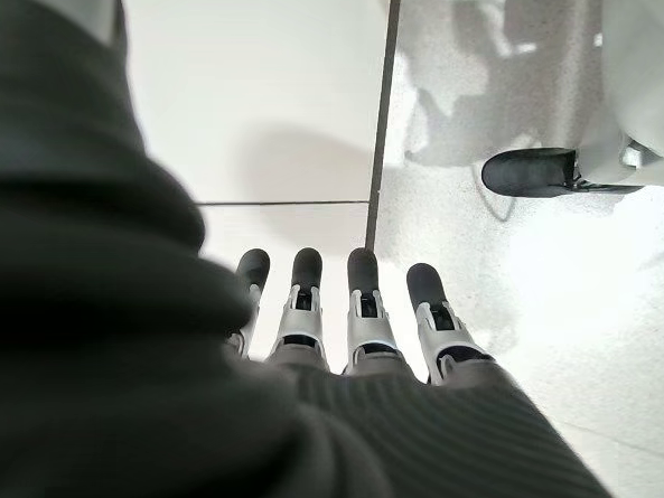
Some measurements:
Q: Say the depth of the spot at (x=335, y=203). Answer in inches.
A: Around 16.2 inches.
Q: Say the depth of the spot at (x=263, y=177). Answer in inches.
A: Around 11.6 inches.
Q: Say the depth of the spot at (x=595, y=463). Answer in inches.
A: Around 18.7 inches.
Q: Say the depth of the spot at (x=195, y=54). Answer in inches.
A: Around 8.7 inches.
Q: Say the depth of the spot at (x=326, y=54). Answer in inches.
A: Around 13.7 inches.
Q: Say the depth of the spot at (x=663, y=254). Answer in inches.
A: Around 16.6 inches.
